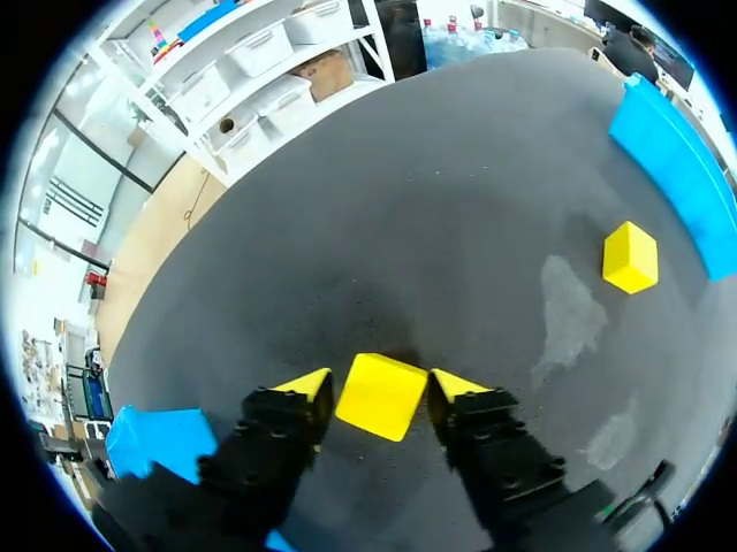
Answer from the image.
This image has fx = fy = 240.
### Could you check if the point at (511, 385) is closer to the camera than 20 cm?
Yes.

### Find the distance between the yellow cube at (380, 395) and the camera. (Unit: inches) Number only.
3.5

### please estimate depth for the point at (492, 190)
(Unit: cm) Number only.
13.6

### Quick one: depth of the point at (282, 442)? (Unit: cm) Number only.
6.0

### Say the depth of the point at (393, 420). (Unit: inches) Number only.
3.3

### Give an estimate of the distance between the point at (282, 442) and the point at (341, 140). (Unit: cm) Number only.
20.3

